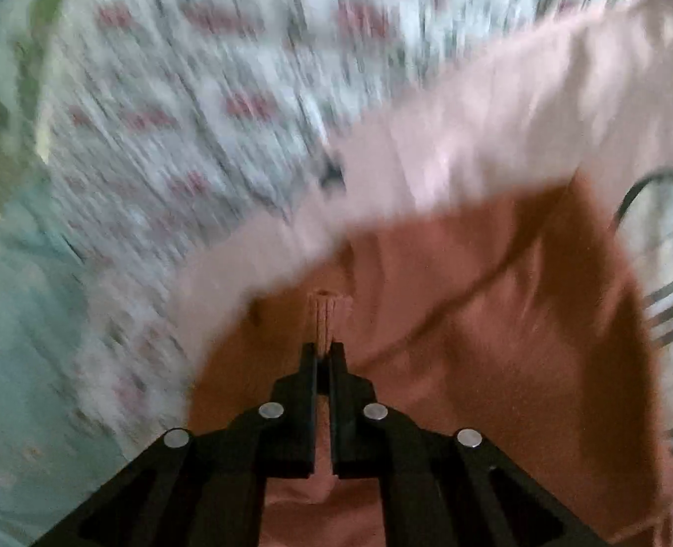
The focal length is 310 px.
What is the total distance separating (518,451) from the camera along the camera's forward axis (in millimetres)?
141

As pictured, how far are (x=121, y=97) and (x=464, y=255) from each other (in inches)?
15.23

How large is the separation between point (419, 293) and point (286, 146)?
23.1 cm

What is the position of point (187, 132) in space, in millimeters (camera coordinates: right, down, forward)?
(-172, -166, 297)

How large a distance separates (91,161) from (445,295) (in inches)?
19.16

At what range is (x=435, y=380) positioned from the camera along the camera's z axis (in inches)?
8.01

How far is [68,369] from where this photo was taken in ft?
1.49

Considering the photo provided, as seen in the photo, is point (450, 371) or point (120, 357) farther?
point (120, 357)

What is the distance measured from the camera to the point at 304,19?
0.649 ft

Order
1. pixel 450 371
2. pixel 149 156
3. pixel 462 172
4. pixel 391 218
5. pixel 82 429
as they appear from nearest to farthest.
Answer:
1. pixel 450 371
2. pixel 462 172
3. pixel 391 218
4. pixel 149 156
5. pixel 82 429

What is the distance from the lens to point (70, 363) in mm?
465

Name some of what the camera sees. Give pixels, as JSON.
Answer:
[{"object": "ribbed cuff", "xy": [324, 315]}]

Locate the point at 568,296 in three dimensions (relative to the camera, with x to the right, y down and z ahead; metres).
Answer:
(0.145, 0.014, 0.148)

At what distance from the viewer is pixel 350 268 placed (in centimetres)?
26.9

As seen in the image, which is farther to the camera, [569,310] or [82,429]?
[82,429]

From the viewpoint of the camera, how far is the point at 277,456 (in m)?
0.07

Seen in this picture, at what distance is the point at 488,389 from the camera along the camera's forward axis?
6.88 inches

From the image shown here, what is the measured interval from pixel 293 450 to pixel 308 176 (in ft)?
1.06
